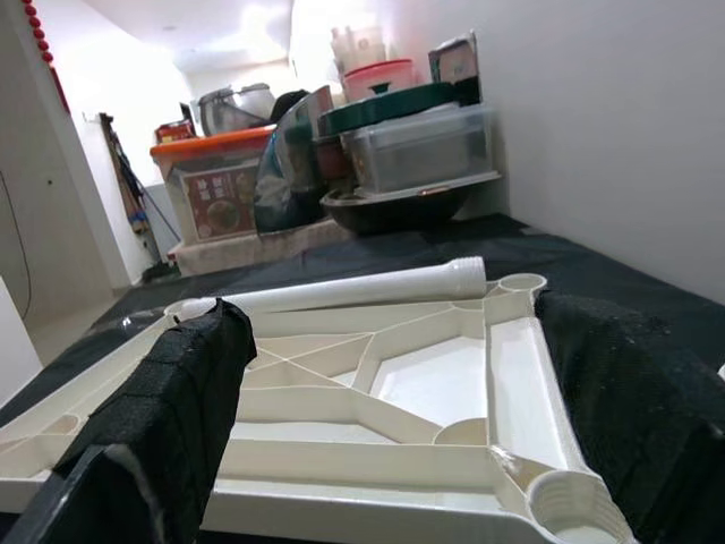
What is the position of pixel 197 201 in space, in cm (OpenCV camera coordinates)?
(-43.3, -18.0, 118.3)

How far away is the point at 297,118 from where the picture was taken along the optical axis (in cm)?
118.2

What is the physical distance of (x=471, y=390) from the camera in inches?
15.19

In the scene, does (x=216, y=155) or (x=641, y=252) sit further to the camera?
(x=216, y=155)

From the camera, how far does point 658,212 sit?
0.550 meters

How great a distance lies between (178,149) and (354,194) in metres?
0.470

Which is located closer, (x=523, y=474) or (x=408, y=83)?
(x=523, y=474)

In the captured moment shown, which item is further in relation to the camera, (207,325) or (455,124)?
(455,124)

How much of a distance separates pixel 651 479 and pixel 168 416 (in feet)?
0.233

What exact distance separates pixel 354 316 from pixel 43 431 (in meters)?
0.309

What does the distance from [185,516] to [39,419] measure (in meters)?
0.456

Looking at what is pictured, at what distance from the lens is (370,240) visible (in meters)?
0.912

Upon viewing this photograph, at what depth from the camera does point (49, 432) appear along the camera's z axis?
1.321ft

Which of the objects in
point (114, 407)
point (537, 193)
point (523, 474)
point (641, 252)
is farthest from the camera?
point (537, 193)

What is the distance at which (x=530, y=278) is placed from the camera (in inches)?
20.67

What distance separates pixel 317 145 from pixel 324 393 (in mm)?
947

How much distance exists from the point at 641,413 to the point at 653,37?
590 millimetres

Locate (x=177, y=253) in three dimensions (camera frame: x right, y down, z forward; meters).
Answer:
(-0.486, -0.047, 1.184)

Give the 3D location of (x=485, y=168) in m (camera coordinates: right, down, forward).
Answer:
(0.231, -0.201, 0.901)

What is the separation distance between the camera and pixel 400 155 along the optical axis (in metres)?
0.872

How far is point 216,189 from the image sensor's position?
3.859 feet

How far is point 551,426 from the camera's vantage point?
312 millimetres

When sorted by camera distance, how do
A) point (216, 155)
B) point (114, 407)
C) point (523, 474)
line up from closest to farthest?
point (114, 407) < point (523, 474) < point (216, 155)
